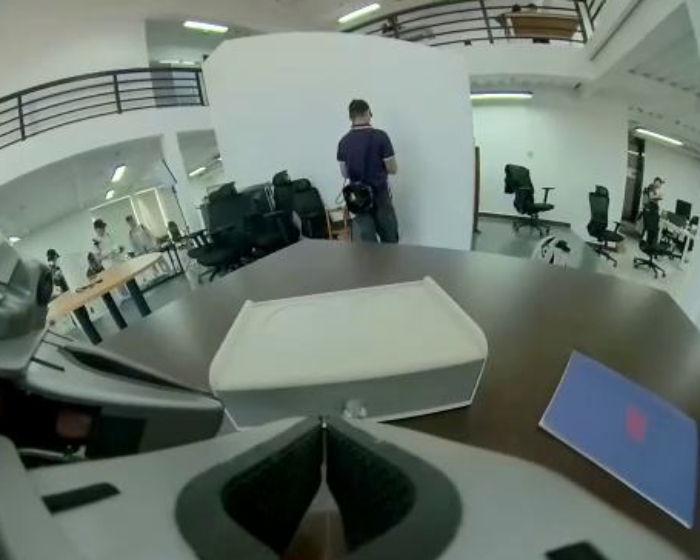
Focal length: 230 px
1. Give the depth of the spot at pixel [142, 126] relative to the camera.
2.44 m.
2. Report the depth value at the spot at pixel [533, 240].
3.07 m.
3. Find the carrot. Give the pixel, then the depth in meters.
Carrot not found.
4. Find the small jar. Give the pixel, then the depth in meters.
Small jar not found.
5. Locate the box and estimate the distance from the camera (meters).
[348, 339], 0.21 m
